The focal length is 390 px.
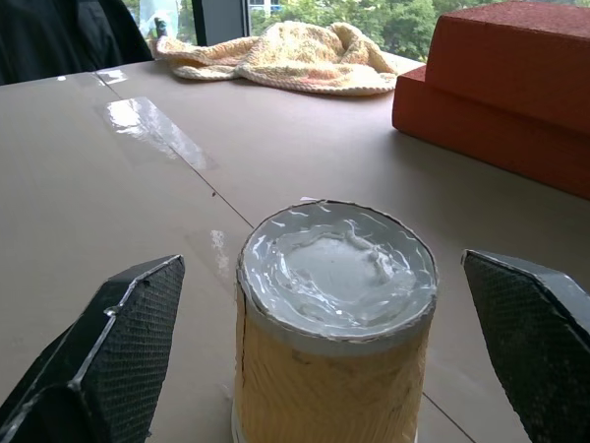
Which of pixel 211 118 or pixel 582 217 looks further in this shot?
pixel 211 118

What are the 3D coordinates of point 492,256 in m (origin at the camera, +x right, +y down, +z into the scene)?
(0.046, 0.008, 0.090)

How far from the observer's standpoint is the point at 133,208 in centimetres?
25.6

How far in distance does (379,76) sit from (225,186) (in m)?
0.265

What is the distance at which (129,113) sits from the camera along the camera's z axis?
393mm

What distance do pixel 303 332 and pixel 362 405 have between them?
0.083 feet

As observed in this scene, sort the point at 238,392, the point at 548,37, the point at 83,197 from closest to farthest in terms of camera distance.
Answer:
the point at 238,392, the point at 548,37, the point at 83,197

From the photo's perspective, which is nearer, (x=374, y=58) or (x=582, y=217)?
(x=582, y=217)

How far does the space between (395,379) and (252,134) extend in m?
0.289

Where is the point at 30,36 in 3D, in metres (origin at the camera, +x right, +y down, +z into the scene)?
(-0.583, -0.408, 0.826)

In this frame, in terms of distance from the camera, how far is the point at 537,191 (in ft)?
0.879

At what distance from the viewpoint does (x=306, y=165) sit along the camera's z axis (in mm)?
299

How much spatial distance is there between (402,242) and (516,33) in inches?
8.40

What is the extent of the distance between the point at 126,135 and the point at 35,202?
112mm

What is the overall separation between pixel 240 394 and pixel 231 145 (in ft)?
0.816

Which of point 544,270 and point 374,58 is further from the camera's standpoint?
point 374,58

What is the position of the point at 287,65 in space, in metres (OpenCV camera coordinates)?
(-0.009, -0.186, 0.460)

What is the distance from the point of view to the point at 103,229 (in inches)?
9.37

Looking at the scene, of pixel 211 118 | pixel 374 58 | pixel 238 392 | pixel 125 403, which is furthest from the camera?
pixel 374 58

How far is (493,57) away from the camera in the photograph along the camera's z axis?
0.252 m

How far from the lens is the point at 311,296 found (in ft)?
0.293

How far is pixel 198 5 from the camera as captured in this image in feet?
3.674

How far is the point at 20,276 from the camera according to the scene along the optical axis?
8.14 inches
